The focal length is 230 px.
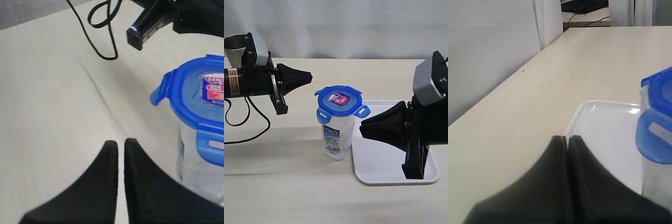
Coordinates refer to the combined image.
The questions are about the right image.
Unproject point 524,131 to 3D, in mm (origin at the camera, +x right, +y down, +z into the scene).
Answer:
(-64, 35, 419)

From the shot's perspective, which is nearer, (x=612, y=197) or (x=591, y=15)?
(x=612, y=197)

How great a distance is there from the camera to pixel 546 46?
795mm

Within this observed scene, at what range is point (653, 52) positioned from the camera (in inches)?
24.41

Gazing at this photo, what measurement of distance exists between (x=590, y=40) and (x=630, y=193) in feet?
2.524

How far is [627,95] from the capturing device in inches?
18.34

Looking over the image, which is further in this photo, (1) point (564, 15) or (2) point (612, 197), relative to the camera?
(1) point (564, 15)

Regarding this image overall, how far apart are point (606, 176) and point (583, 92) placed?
0.430 metres

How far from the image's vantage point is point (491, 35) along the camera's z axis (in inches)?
22.18

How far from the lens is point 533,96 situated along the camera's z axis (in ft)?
1.701

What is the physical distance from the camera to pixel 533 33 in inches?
28.63

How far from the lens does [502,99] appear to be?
0.529 m

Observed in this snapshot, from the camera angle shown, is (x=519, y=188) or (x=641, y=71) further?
(x=641, y=71)

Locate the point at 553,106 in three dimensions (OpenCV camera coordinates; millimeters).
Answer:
(-13, -11, 472)

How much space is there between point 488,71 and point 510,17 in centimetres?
16.9

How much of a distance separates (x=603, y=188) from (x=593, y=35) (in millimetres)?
823

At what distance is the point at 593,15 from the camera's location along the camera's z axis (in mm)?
1079

